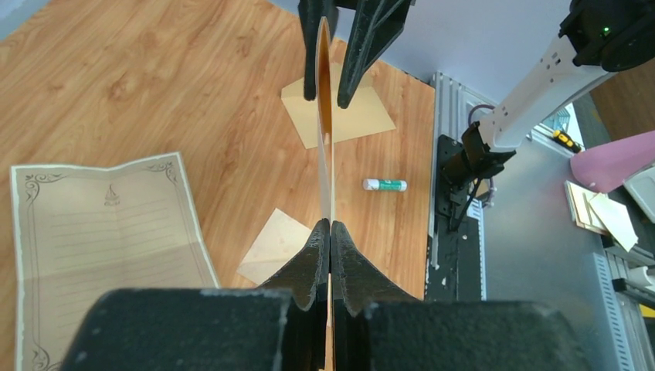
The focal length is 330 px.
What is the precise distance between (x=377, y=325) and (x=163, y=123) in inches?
21.25

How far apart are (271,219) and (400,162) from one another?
0.292 metres

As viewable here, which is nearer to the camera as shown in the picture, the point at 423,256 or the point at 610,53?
the point at 610,53

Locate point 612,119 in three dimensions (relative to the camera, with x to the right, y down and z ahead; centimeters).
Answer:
(245.9, -61.1, 291.4)

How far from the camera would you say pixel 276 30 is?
680 millimetres

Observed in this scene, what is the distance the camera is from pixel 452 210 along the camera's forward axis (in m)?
0.649

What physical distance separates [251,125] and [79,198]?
0.259 metres

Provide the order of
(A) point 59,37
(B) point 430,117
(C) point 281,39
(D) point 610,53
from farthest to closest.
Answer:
1. (B) point 430,117
2. (C) point 281,39
3. (A) point 59,37
4. (D) point 610,53

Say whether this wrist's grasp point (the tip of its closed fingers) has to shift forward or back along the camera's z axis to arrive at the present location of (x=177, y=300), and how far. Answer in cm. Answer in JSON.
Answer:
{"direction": "back", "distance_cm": 11.6}

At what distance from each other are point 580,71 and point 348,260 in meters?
0.451

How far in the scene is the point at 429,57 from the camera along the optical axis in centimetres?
82.9

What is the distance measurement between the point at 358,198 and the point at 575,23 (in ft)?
1.232

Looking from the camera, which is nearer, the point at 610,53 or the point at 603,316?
the point at 610,53

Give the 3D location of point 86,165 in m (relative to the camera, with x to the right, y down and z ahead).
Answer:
(-0.320, -0.031, 0.429)

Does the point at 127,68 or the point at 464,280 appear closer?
the point at 127,68

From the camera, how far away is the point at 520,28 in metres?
0.728

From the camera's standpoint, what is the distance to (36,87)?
44.5 cm

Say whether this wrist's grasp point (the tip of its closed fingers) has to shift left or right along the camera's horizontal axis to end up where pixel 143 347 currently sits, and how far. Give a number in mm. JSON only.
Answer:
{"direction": "left", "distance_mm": 16}

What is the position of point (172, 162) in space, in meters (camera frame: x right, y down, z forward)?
(-0.221, -0.036, 0.456)

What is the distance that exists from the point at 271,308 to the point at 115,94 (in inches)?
22.45

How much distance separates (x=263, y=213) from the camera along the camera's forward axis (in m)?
0.499

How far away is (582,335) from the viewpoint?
65.3cm

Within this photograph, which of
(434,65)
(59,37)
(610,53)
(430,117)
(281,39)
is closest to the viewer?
(610,53)

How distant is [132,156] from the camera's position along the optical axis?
45.7 centimetres

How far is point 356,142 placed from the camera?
63.5cm

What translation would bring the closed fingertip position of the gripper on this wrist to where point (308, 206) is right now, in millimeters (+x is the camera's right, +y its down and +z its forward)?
(-38, 11, 386)

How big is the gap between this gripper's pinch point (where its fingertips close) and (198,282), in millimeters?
314
